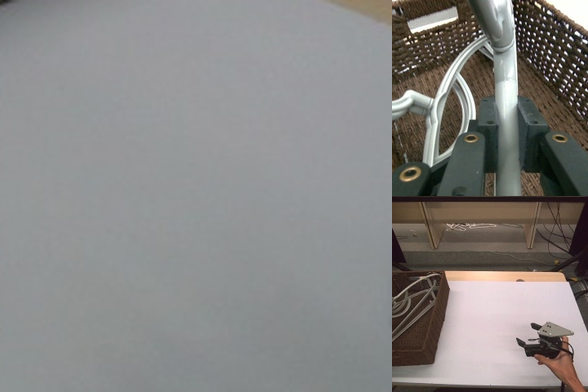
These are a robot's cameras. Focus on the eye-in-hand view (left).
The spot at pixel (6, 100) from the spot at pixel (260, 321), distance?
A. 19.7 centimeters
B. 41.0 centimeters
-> A.
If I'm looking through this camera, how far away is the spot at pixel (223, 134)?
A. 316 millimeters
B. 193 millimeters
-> A.
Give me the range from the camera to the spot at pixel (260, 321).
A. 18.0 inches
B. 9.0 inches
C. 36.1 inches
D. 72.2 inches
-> B.
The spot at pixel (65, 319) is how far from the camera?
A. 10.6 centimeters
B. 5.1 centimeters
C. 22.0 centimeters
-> C.
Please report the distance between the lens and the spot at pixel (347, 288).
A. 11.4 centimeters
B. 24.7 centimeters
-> B.
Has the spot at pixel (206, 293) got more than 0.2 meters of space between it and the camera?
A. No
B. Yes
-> B.
